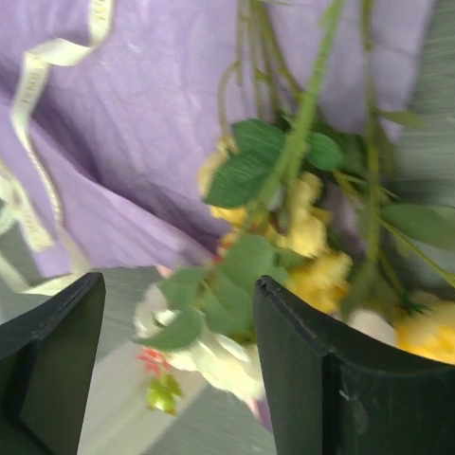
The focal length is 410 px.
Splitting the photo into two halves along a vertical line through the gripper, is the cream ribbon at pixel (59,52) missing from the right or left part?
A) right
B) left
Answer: A
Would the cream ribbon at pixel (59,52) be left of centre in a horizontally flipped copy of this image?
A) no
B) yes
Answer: A
